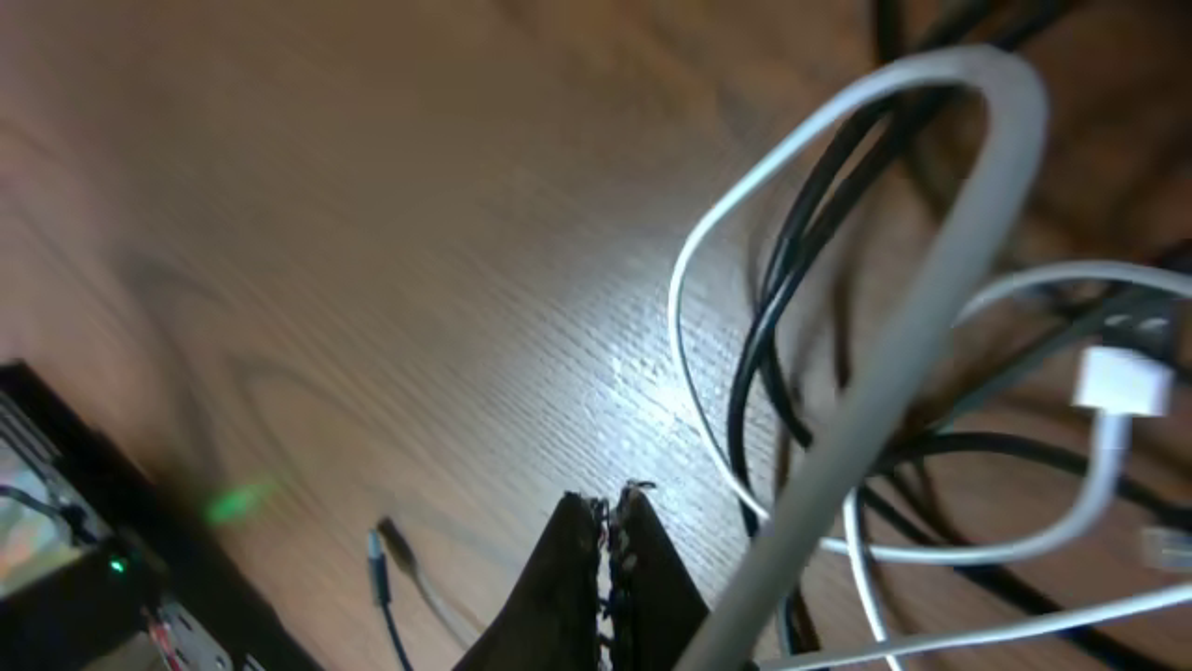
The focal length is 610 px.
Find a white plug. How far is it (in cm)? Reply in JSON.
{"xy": [1124, 383], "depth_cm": 13.8}
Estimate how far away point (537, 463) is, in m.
0.235
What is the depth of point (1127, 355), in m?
0.137
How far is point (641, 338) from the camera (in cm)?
19.8
